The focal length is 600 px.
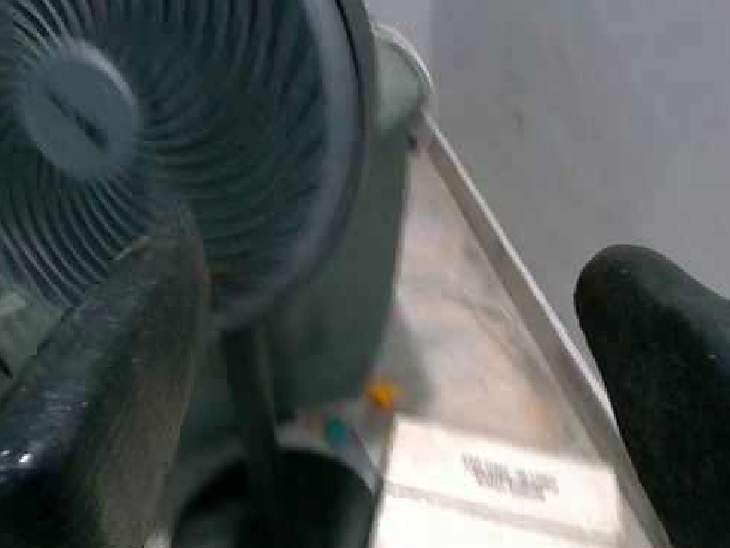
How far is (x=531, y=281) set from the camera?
102.2 centimetres

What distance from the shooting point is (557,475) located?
2.279ft

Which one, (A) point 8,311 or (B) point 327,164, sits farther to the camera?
(A) point 8,311

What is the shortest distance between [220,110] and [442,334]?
0.79 metres

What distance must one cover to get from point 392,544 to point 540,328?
0.48 metres

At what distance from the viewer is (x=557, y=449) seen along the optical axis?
2.913 ft

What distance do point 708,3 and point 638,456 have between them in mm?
649

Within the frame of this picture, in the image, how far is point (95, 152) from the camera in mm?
278

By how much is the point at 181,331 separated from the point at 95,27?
0.24 m

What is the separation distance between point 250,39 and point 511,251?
2.881ft

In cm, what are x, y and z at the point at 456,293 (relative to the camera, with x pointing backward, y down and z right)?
(-108.0, 3.4, 16.3)

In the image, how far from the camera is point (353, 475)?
0.86 meters

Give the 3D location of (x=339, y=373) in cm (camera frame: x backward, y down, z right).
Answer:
(-85.6, 13.9, -3.6)

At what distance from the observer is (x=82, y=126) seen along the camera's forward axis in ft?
0.90

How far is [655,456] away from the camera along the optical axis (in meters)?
0.08

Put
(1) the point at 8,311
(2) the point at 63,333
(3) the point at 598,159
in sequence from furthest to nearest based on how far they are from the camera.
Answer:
(3) the point at 598,159
(1) the point at 8,311
(2) the point at 63,333

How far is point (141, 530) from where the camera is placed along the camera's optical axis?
0.08 metres

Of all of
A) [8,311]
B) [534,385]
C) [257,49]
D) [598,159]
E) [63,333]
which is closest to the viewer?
[63,333]

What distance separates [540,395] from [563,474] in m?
0.25

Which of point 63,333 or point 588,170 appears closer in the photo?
point 63,333

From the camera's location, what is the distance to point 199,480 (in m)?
0.88

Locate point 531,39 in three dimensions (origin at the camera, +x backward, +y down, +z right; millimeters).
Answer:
(-901, -357, 254)

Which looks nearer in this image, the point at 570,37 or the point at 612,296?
the point at 612,296
